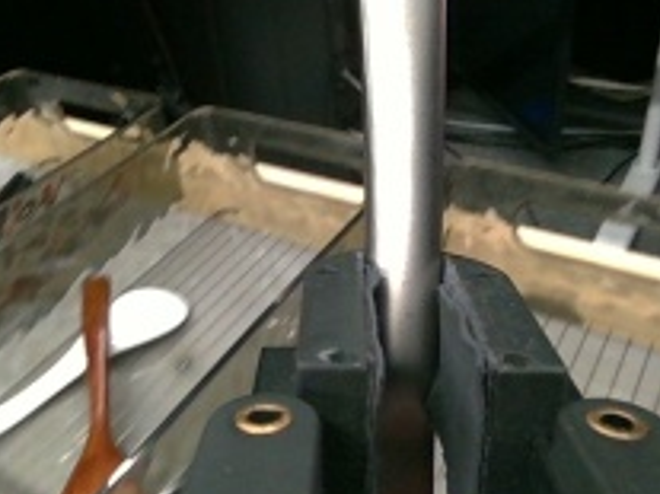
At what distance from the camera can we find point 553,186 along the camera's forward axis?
1.102 ft

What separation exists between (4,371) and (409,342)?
33.0 centimetres

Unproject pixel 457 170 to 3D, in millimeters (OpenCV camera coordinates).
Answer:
(66, -39, 358)

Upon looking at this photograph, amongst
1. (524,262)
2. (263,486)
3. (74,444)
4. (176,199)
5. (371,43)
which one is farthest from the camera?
(176,199)

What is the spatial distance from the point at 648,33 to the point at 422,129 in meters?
2.139

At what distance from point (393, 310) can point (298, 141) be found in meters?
0.326

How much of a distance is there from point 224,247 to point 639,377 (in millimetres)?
250

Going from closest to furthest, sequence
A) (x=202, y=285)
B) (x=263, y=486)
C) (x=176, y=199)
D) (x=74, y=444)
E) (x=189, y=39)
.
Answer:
(x=263, y=486) → (x=74, y=444) → (x=202, y=285) → (x=176, y=199) → (x=189, y=39)

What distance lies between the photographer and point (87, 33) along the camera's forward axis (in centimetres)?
139.1

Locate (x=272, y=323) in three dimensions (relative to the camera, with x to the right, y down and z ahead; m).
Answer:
(-0.023, 0.031, 0.278)

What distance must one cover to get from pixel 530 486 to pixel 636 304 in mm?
295

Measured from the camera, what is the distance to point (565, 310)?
0.359 m

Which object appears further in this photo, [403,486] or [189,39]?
[189,39]

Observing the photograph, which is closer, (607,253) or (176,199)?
(607,253)

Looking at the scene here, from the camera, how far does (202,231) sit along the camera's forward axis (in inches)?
18.06

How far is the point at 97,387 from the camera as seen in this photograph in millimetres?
328

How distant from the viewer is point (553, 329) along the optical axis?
35.5cm

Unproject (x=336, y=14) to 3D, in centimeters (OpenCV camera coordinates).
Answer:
(1.3, -47.1, 141.0)

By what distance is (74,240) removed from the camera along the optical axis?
0.394 meters

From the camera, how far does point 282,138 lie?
41.3 cm

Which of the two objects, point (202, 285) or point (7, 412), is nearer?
point (7, 412)

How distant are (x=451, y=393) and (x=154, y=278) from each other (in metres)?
0.360

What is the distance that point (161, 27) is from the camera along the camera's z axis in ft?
4.828
